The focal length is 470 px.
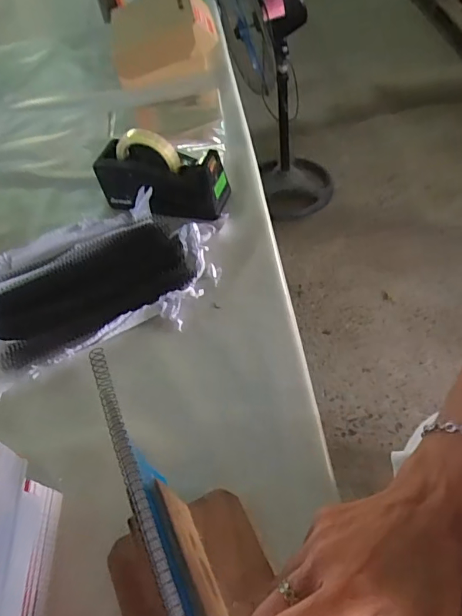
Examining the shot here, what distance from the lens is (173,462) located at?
51.0 centimetres

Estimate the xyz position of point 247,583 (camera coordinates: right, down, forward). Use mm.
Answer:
(15, 257, 437)

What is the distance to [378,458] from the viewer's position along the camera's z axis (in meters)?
1.28

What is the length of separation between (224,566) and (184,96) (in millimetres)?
928

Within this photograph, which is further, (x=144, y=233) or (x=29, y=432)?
(x=144, y=233)

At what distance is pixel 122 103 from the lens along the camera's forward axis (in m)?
1.06

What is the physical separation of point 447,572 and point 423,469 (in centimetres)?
6.0

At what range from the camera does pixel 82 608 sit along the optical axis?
0.45 meters

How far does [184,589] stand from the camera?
13.45 inches

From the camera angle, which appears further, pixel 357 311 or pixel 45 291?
pixel 357 311

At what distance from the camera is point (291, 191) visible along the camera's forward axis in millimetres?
1791

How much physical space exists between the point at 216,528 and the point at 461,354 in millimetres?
1155

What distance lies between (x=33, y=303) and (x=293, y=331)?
0.36 metres

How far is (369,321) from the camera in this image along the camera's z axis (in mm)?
1510

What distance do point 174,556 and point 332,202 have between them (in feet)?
5.35

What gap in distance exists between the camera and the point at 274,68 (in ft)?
4.79

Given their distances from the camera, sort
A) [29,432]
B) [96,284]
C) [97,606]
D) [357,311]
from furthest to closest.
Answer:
[357,311] > [96,284] > [29,432] > [97,606]

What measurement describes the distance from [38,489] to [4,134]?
0.75 m

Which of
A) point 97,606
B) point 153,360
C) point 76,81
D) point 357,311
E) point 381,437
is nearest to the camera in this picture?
point 97,606

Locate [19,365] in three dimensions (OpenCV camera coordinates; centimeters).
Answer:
(-27.8, 7.6, 61.4)

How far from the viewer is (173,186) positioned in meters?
0.72

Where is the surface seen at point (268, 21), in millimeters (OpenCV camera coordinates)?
(110, -829, 1356)

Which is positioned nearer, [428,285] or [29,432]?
[29,432]
